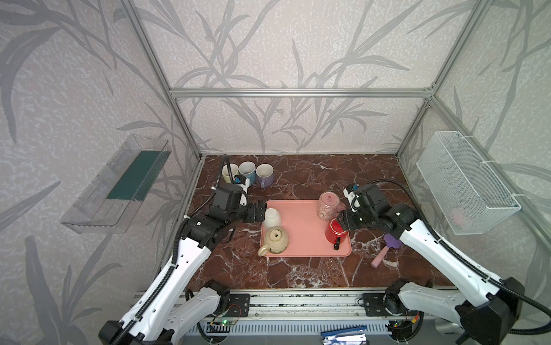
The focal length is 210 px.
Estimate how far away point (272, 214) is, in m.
0.877
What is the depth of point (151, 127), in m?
0.880
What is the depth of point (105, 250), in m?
0.661
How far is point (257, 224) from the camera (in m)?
0.961
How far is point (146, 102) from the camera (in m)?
0.851
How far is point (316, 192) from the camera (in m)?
1.076
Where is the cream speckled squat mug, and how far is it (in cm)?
(276, 240), 81.6 cm
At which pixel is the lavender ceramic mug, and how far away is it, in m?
(265, 172), 1.081 m
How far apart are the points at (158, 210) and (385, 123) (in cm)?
118.6
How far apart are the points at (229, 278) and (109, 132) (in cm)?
65.1
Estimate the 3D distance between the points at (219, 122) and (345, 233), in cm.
82.4
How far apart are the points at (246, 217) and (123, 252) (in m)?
0.473
